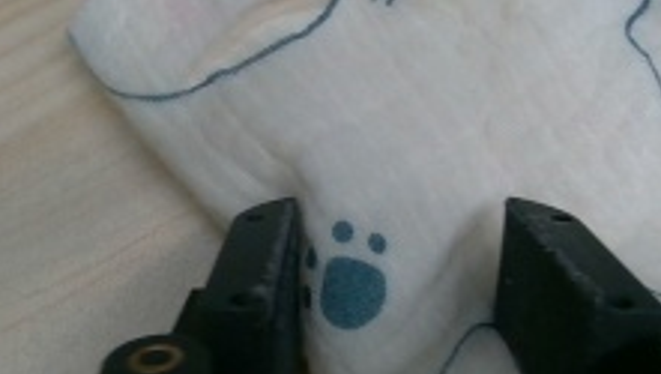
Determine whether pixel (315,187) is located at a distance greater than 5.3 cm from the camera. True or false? true
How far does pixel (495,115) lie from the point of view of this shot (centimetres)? Its depth is about 9.9 cm.
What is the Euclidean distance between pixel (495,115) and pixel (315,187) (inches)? About 1.2 in, straight-line.
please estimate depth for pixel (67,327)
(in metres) 0.107 m from the camera.
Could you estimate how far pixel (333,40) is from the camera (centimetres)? 10.8 cm from the camera.
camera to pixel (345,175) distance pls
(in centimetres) About 9.4 cm.
